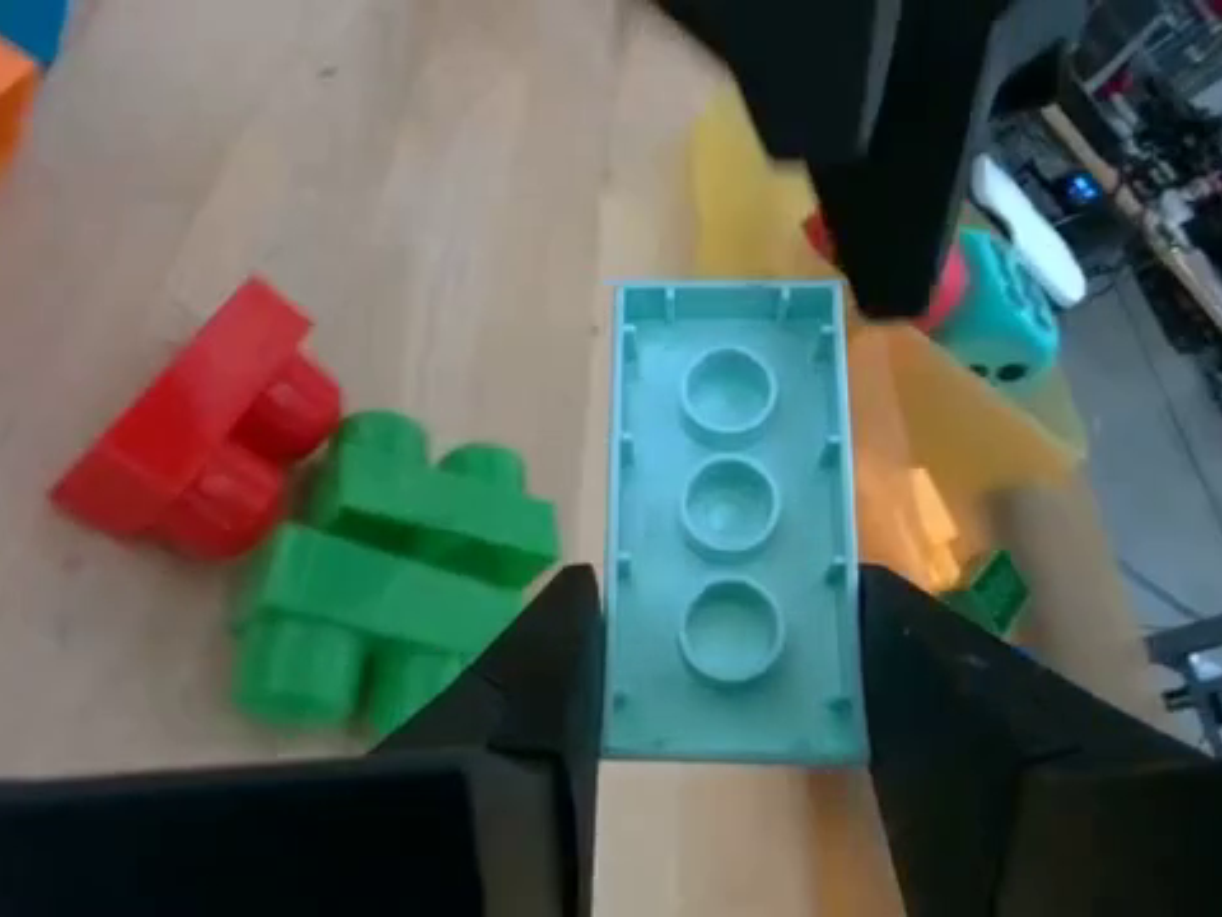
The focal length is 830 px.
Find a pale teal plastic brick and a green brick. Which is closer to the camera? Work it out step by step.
Pale teal plastic brick: at (731, 556), depth ≈ 10.2 cm
Green brick: at (454, 518), depth ≈ 21.3 cm
Compare the depths: 10.2 < 21.3
Closer to the camera: pale teal plastic brick
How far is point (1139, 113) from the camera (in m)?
3.30
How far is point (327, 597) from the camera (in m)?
0.18
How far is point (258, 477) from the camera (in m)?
0.19
